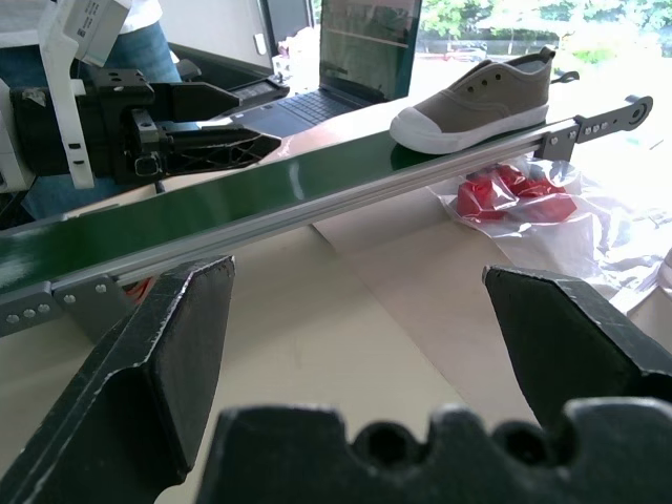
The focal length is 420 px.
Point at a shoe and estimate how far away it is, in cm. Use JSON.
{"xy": [498, 99], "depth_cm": 36.8}
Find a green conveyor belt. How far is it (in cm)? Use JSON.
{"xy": [40, 254], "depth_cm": 31.0}
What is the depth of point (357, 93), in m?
0.87
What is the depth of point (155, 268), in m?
0.31
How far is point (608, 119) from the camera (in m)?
0.42
